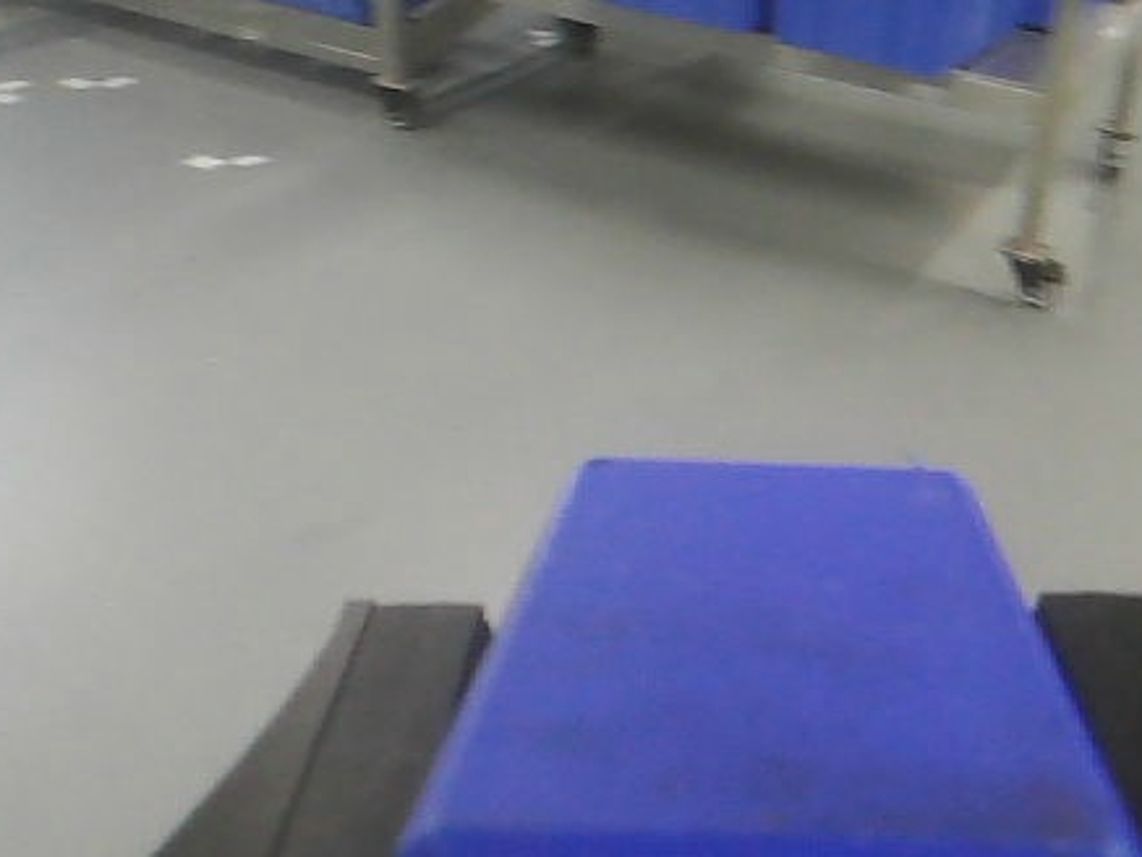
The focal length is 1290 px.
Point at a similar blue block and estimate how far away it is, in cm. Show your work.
Pixel: (769, 756)
Edge pixels: (453, 732), (1085, 732)
Apparent span = 1085 - 453 = 632 px
True span: about 4.2 cm
Depth = focal length * true span / apparent span = 1290 * 4.2 / 632 = 8.6 cm
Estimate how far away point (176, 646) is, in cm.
147.8
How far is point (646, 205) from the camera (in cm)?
254.1
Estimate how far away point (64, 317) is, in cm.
206.6
